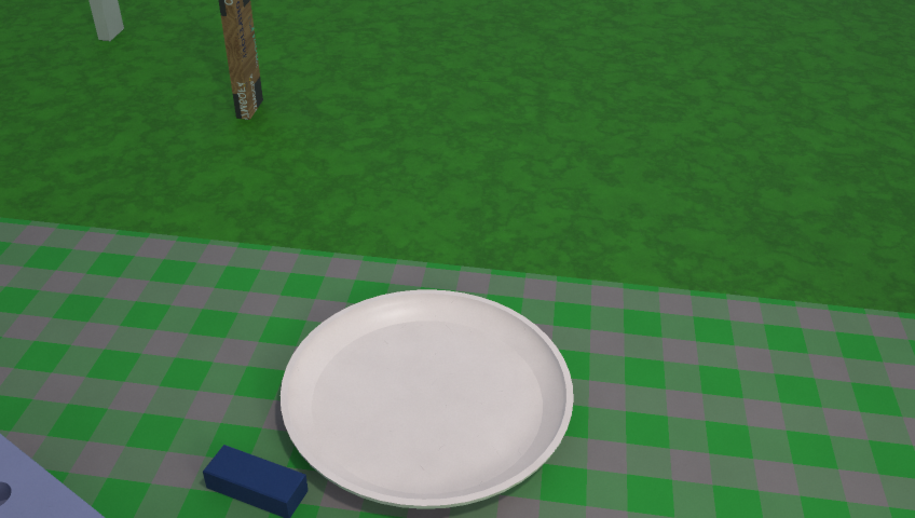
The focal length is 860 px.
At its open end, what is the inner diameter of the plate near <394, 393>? 6.8 in
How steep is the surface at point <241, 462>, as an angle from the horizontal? 0°
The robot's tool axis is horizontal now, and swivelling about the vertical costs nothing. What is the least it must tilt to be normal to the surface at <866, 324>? 90°
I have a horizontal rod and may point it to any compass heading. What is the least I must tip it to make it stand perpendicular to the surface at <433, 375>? 90°
